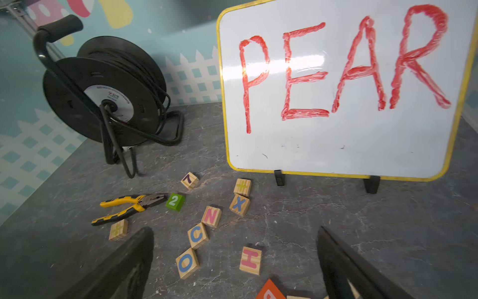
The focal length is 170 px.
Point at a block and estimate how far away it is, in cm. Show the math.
Location: (249, 266)
Endpoints: (241, 259), (260, 262)
Apparent span = √((260 − 241)² + (262 − 259)²) = 19 px
Physical span ≈ 3.0 cm
Distance = focal length × physical span / apparent span = 170 × 3.0 / 19 = 26.8 cm
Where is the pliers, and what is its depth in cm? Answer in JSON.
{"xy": [143, 201], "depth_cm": 38.1}
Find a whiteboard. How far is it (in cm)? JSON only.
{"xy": [371, 138], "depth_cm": 27.4}
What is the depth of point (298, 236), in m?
0.28
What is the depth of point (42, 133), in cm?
60.6
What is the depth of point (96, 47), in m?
0.41
